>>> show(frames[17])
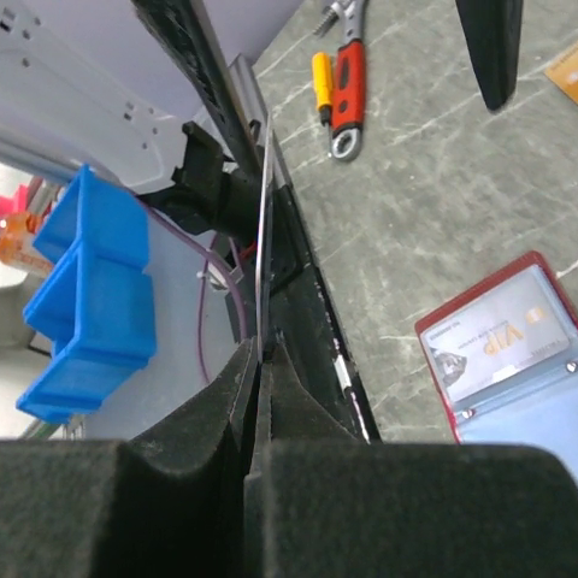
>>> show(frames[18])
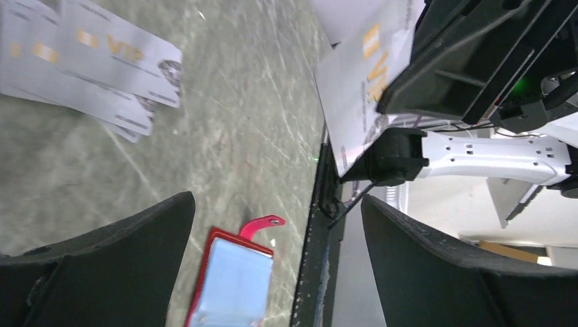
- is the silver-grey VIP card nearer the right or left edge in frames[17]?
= right
